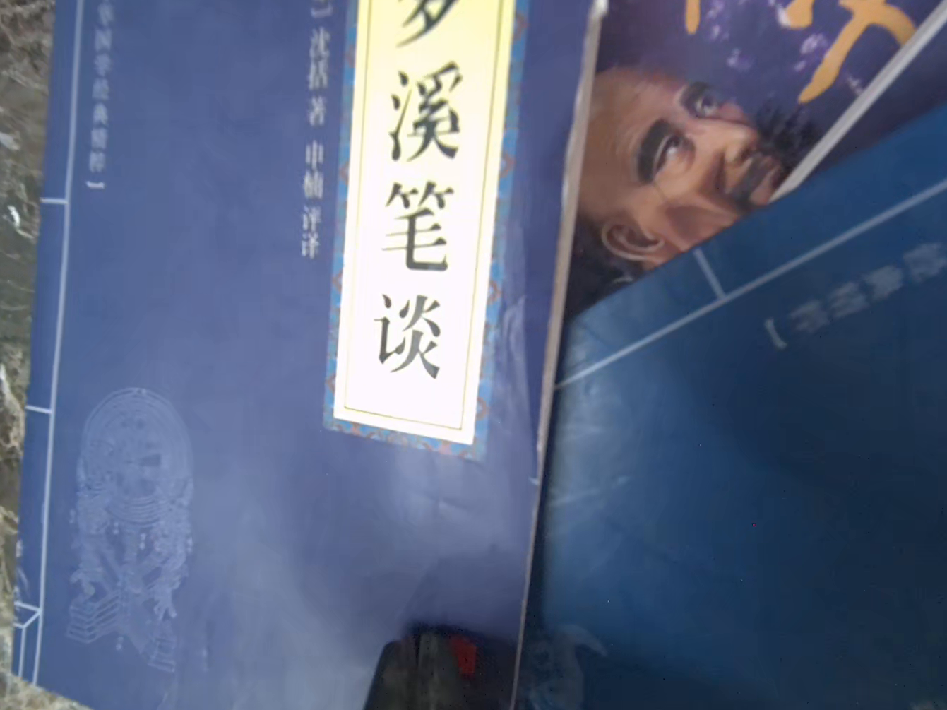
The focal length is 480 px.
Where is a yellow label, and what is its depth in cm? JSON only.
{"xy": [434, 3], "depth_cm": 8.6}
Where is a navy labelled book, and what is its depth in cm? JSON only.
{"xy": [312, 121], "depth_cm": 9.5}
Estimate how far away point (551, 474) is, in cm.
9.1
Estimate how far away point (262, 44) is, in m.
0.098
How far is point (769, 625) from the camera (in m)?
0.078
